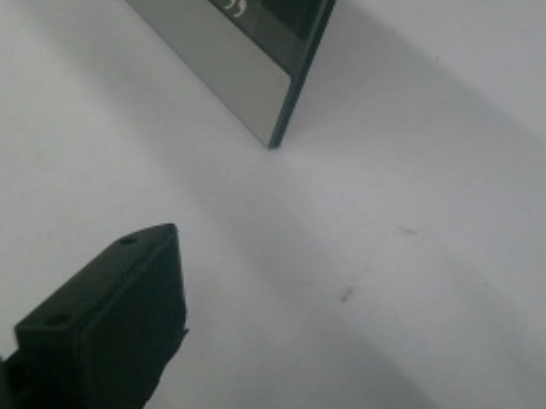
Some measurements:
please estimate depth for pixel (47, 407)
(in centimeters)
about 6.3 centimeters
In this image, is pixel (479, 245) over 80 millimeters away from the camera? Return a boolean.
true
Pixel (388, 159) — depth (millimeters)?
about 169 millimeters
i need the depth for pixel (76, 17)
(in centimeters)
about 19.8 centimeters
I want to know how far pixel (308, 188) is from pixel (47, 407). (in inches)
about 4.2 inches
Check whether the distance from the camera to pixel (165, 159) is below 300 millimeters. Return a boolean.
true
